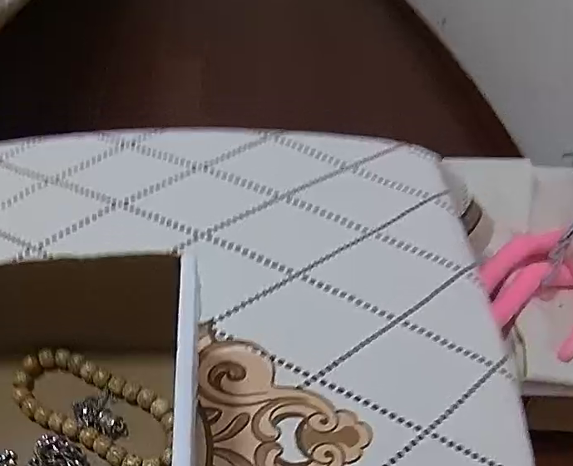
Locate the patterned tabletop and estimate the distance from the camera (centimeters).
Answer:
(315, 242), 31.6 centimeters

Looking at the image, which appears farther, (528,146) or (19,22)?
(19,22)

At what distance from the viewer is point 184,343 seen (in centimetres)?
17.5

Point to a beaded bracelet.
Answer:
(99, 413)

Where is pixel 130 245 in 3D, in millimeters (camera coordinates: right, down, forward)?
(-93, 5, 301)

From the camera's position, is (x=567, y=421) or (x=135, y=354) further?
(x=567, y=421)

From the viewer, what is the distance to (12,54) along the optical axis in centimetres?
146.0

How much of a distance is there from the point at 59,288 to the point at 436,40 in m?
1.63

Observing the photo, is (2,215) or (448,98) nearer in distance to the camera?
(2,215)

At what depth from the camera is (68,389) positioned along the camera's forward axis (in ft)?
0.74

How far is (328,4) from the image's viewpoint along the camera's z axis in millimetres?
1874

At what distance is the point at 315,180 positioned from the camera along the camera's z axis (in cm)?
35.8

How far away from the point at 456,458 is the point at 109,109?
118.9 centimetres

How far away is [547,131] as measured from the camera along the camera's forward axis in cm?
100.0

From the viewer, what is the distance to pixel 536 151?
1.05 m

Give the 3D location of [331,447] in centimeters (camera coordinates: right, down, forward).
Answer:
(2.2, 9.8, 22.4)

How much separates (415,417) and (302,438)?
6.0cm

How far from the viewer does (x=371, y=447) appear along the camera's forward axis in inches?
8.87

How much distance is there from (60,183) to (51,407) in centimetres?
17.5
